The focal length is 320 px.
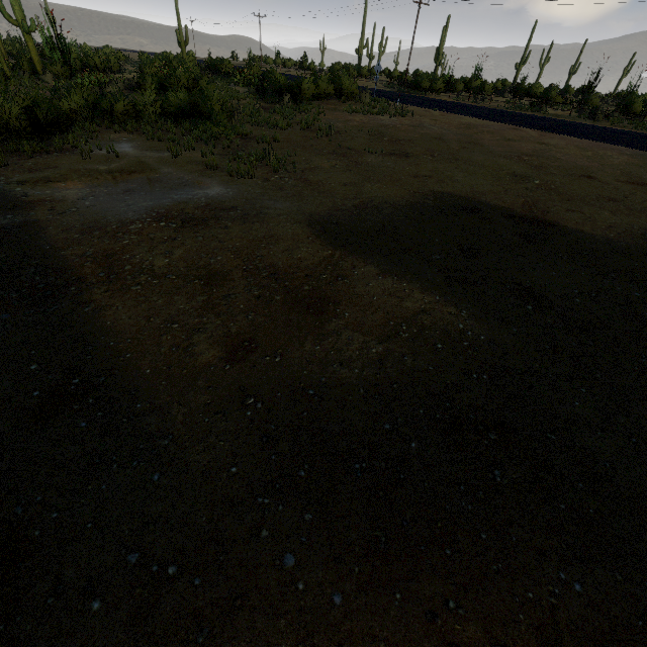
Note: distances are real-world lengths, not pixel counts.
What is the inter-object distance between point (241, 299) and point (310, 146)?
460 inches

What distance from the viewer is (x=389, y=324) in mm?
4707

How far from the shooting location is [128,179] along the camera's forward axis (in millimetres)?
9461

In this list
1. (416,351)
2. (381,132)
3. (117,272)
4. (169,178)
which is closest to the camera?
(416,351)

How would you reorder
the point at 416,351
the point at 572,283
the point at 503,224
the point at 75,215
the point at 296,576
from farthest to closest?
the point at 503,224
the point at 75,215
the point at 572,283
the point at 416,351
the point at 296,576

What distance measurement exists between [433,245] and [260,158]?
790cm

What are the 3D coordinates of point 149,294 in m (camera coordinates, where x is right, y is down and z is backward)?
(-2.71, -0.45, -5.03)

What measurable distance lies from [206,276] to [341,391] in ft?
10.7

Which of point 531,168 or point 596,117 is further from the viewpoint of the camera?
point 596,117

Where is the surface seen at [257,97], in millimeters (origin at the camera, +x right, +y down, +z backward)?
(-5079, -17330, -24812)

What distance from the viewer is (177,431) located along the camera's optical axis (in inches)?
126

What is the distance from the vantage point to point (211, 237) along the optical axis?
6609 millimetres

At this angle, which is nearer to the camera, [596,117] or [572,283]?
[572,283]

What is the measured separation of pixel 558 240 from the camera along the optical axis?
7.57 m

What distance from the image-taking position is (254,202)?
831 cm

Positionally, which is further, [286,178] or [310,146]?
[310,146]

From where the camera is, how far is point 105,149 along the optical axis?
1206 cm

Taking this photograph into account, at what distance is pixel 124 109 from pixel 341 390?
18592 millimetres

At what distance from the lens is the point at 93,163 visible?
10.6m

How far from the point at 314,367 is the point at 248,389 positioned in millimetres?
846

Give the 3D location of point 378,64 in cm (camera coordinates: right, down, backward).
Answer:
(430, -2025, -2527)

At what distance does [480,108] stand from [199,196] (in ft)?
96.7

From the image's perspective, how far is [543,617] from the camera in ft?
7.35
